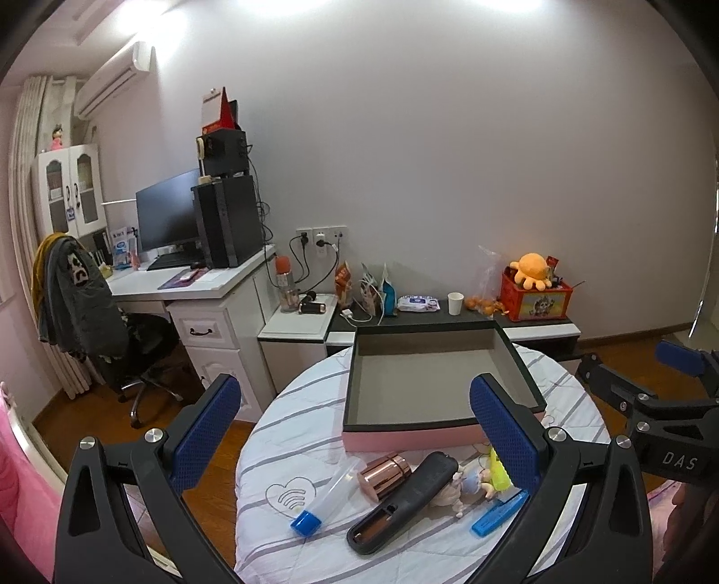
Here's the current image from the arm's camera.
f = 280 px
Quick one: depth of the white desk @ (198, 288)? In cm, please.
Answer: That's 89.4 centimeters.
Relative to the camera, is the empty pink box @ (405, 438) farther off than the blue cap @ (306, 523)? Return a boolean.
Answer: true
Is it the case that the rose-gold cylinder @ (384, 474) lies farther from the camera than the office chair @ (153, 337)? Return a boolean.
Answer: false
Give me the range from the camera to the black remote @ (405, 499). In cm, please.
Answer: Maybe 23.3 centimeters.
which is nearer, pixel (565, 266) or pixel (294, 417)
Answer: That would be pixel (294, 417).
